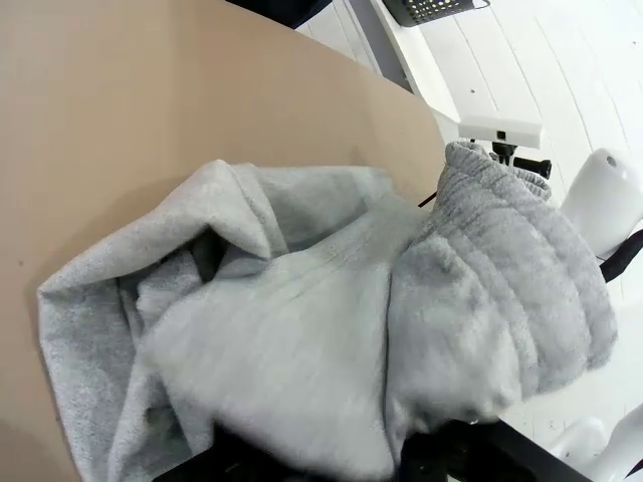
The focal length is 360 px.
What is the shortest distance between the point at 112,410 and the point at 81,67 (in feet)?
0.49

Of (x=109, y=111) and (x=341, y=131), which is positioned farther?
(x=341, y=131)

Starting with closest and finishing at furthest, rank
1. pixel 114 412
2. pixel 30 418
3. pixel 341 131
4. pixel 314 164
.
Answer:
1. pixel 30 418
2. pixel 114 412
3. pixel 314 164
4. pixel 341 131

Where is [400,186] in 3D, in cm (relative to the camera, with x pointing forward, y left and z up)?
(40.5, -9.2, 6.8)

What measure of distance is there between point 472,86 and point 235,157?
1732mm

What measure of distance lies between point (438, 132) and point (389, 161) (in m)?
0.35

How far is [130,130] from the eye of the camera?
0.482 ft

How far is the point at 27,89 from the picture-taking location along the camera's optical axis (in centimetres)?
10.5

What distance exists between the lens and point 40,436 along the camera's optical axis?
0.278 ft

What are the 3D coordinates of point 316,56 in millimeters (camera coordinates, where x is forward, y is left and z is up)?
(320, 3, 183)

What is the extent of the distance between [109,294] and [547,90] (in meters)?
1.90

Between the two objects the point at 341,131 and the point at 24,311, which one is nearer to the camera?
the point at 24,311

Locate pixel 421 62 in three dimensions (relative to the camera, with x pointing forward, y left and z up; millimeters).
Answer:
(862, -271, 489)

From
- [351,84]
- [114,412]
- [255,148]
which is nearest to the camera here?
[114,412]

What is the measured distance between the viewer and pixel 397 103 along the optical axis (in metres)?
0.49

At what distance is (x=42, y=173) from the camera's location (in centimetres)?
10.9

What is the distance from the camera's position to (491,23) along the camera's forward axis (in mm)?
1419

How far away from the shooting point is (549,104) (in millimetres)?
1420

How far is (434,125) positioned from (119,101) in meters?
0.63

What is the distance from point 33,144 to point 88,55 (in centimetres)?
5.6

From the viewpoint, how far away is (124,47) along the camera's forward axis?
0.15m

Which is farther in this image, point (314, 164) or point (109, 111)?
point (314, 164)

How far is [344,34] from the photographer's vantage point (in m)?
1.71
